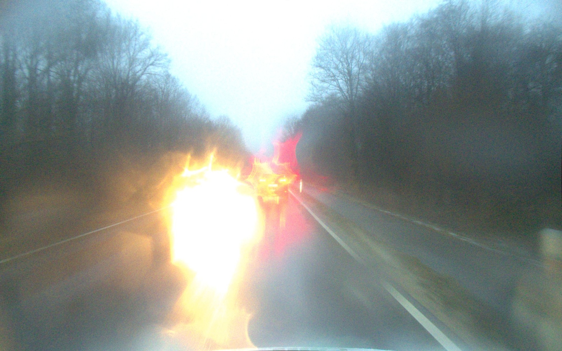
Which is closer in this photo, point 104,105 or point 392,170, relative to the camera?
point 104,105

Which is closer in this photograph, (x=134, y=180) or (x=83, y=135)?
(x=83, y=135)

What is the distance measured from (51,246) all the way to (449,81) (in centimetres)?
2098

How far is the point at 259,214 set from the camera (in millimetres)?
25352

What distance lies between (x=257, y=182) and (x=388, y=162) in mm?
14119

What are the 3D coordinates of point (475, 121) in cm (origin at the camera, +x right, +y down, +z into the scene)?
(854, -220, 2127)

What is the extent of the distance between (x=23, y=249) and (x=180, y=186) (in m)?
42.3

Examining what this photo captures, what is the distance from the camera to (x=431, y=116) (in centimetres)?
2843

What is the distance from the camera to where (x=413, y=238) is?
12458 mm

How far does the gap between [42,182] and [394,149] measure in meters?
23.9

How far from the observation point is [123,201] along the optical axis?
31.4m

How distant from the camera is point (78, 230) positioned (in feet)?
45.6

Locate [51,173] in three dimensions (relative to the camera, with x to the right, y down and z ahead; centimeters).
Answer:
(-1474, 7, 2971)

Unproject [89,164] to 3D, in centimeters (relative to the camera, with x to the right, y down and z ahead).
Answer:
(-1373, -55, 3300)

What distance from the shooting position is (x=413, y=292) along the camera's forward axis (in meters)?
6.71

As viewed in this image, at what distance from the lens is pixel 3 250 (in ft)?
33.9

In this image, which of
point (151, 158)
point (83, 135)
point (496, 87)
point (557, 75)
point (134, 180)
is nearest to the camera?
point (557, 75)

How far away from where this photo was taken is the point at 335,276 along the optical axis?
23.3ft

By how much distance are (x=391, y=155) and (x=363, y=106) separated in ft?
14.7

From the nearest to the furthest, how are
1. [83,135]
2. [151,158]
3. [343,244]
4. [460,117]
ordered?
1. [343,244]
2. [460,117]
3. [83,135]
4. [151,158]

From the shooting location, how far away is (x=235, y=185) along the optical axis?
2847 cm

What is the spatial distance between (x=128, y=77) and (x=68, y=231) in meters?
19.1

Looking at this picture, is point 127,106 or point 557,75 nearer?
point 557,75
